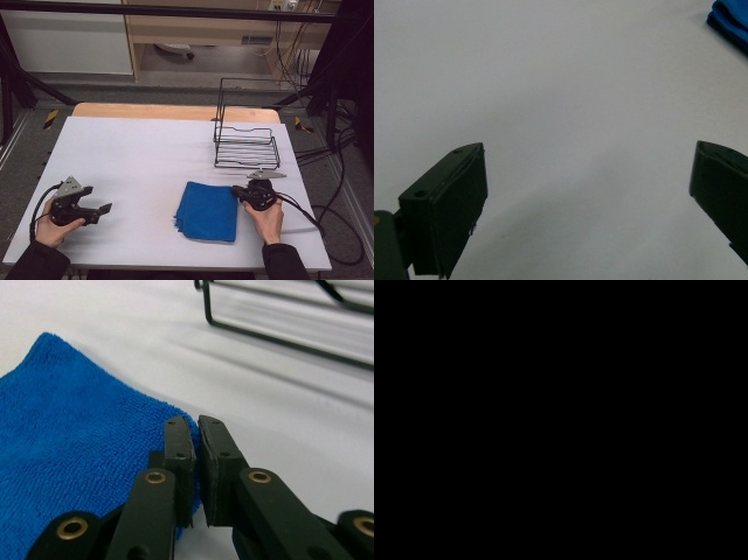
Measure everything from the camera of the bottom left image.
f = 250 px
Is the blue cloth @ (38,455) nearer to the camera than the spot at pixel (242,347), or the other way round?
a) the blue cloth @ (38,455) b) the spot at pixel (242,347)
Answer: a) the blue cloth @ (38,455)
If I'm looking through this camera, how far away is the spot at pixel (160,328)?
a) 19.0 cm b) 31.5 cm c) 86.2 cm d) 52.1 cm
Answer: a) 19.0 cm
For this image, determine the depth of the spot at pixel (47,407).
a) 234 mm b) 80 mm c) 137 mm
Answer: c) 137 mm
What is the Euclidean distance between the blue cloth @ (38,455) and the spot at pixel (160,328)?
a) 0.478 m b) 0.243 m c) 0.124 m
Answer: c) 0.124 m
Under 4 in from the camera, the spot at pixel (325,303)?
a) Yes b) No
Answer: b) No
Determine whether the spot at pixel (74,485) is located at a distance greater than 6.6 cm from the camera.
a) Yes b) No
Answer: a) Yes
